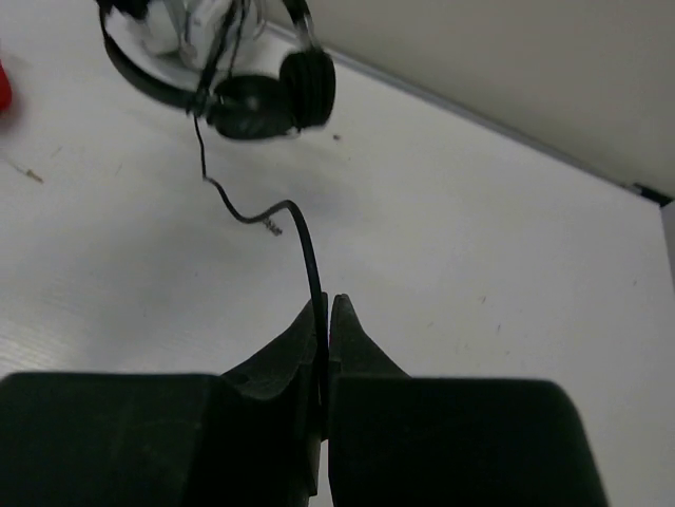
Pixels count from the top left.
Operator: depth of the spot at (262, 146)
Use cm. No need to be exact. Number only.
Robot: 51
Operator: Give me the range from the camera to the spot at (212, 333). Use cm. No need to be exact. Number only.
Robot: 39
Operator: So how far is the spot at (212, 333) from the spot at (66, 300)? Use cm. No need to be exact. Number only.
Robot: 13
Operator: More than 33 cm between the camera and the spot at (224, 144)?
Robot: yes
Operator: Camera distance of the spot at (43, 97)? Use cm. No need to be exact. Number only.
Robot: 46
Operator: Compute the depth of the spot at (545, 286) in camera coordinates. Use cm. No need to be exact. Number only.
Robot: 52
